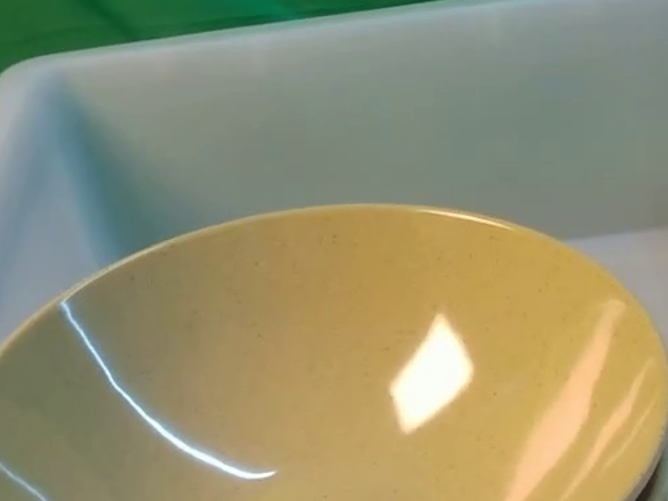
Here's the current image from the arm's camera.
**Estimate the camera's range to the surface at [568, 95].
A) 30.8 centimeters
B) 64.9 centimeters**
B) 64.9 centimeters

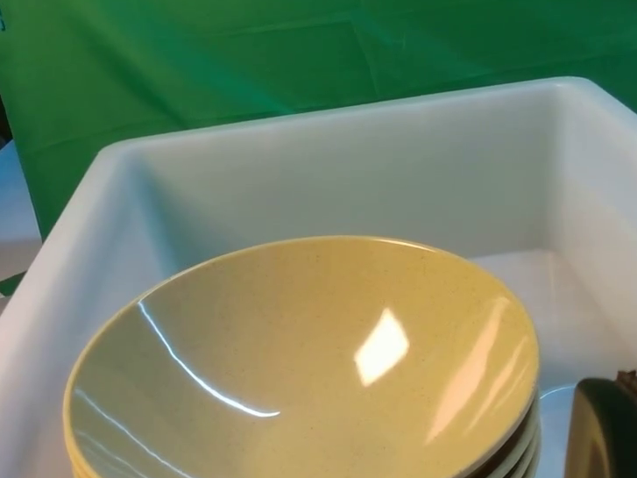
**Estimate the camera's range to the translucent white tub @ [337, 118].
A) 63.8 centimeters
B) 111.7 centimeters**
A) 63.8 centimeters

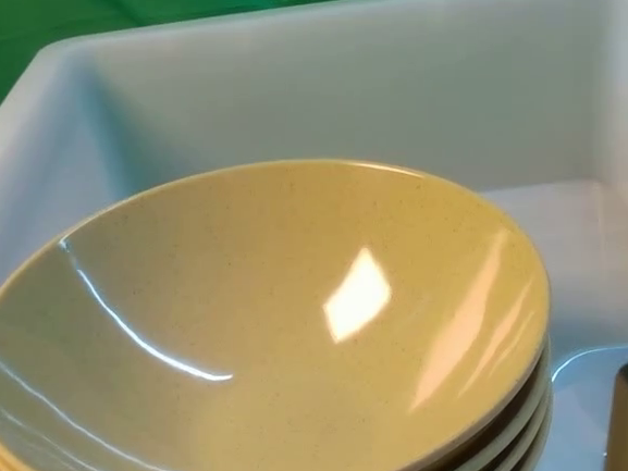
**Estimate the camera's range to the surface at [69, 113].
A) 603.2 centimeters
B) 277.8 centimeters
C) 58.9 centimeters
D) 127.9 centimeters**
C) 58.9 centimeters

